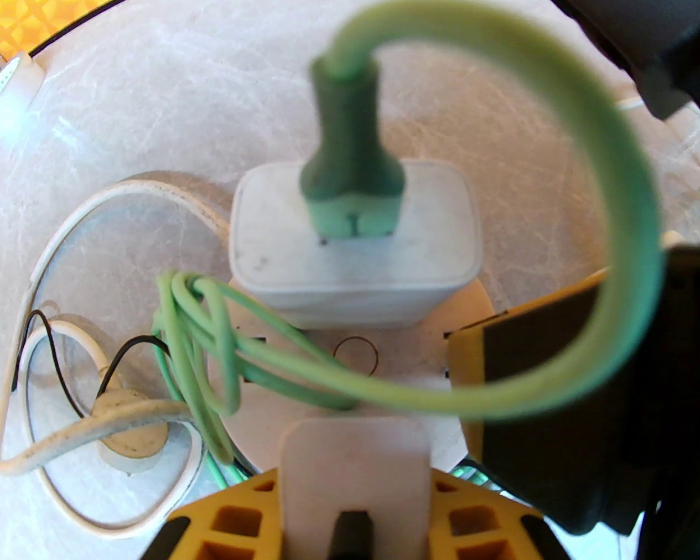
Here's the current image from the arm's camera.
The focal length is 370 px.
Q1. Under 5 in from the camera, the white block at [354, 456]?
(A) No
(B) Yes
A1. B

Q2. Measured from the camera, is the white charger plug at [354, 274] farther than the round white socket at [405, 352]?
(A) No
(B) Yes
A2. A

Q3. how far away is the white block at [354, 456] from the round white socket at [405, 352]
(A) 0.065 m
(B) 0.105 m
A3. A

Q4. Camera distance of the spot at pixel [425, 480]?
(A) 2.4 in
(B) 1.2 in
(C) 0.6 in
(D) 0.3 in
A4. A

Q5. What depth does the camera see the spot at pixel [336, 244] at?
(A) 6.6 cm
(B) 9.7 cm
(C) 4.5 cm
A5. A

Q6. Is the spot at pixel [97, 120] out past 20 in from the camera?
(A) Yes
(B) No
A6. B

